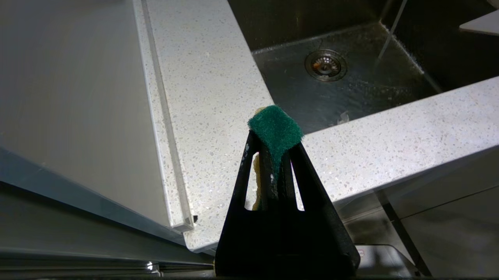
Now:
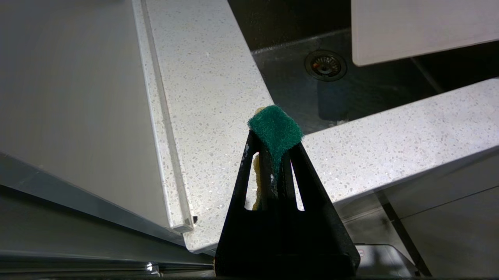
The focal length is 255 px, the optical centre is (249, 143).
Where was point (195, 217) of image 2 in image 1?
[195, 216]
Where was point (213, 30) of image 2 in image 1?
[213, 30]
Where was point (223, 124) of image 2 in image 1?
[223, 123]
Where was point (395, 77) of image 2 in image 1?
[395, 77]
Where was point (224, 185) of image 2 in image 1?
[224, 184]
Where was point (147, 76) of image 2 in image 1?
[148, 76]
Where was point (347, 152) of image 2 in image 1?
[347, 152]
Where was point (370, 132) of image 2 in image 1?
[370, 132]
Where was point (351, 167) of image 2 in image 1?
[351, 166]
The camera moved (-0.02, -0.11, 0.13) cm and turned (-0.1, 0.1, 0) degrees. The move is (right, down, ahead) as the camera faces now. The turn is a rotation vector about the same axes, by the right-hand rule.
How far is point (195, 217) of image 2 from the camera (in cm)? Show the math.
Same point in image 1: (195, 216)
Lens distortion: small
Corrected for the turn = (195, 216) rotated by (0.1, -0.1, 0) degrees = (195, 216)
Shift in y = 216 - 217 = -1 px, too small to triangulate
Depth ≈ 30.5 cm
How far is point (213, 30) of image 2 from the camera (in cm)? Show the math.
Same point in image 1: (213, 30)
Lens distortion: small
Corrected for the turn = (213, 30) rotated by (0.1, -0.1, 0) degrees = (213, 29)
Shift in y = 29 - 30 = -1 px, too small to triangulate
Depth ≈ 46.7 cm
